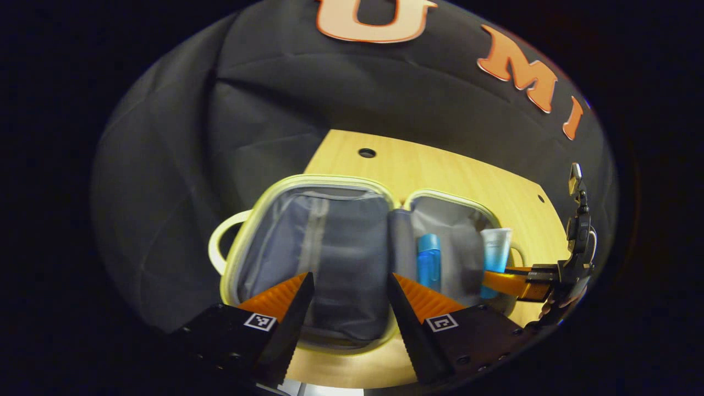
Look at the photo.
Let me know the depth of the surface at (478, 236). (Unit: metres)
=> approximately 0.325 m
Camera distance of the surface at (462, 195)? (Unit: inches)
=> approximately 18.5 in
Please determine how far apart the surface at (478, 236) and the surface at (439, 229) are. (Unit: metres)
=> approximately 0.107 m
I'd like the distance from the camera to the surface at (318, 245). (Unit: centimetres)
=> approximately 28.1 cm
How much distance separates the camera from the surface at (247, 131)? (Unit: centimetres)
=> approximately 52.6 cm
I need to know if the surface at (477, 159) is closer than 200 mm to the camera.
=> no
